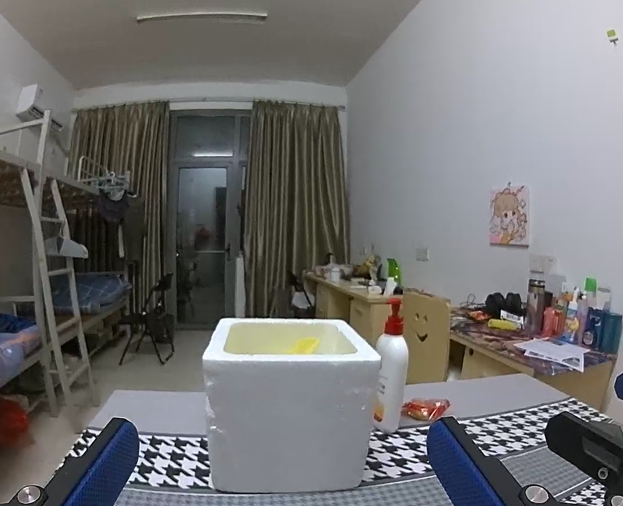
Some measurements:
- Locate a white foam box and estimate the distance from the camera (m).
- <288, 411>, 0.31 m
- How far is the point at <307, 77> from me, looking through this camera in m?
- I'd estimate 3.95 m.
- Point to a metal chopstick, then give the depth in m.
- This image doesn't seem to have a metal chopstick in it.
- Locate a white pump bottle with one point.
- <391, 377>
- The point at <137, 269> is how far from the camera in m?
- 3.54 m or so.
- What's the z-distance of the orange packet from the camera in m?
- I'd estimate 0.50 m.
